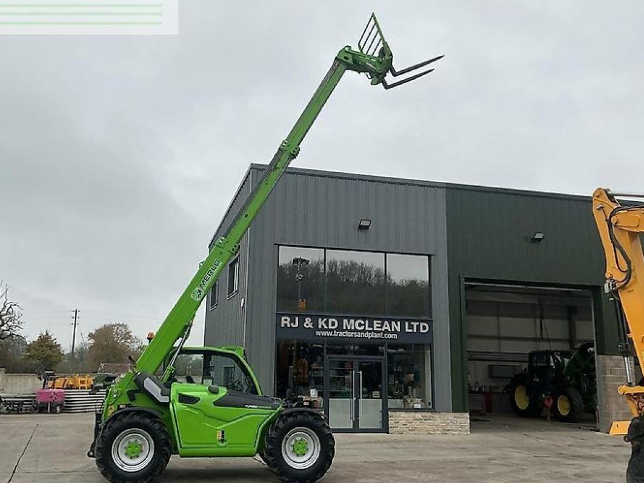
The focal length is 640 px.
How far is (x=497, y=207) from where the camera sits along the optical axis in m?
19.4

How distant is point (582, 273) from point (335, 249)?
7.83 meters

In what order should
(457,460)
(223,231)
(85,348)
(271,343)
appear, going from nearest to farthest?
(457,460) < (271,343) < (223,231) < (85,348)

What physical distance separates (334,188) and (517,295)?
521 inches

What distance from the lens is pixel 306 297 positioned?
689 inches

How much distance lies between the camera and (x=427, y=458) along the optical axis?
42.7ft

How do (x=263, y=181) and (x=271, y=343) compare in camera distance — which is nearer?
(x=263, y=181)

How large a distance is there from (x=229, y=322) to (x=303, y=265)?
3.80 m

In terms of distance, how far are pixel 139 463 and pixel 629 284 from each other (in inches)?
277

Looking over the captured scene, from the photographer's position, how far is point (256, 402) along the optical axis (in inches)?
380

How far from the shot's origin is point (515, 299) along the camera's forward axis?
28506 mm

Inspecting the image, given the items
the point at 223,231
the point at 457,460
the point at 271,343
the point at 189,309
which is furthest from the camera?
the point at 223,231

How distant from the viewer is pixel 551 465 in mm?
12513

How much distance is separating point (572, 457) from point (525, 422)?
950 cm

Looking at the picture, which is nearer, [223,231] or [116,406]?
[116,406]

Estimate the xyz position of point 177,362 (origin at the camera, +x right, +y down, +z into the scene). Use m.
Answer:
(-2.27, 1.89, 10.03)

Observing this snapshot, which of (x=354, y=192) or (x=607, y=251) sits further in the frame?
(x=354, y=192)

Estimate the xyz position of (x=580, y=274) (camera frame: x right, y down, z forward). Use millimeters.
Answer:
(7890, 1016, 19755)

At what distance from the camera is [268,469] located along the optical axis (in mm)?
10951

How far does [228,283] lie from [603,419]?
12.2 meters

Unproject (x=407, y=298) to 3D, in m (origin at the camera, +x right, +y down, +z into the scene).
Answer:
(2.43, 1.62, 18.33)

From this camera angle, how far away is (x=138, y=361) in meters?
9.90

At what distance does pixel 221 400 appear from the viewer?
31.0ft
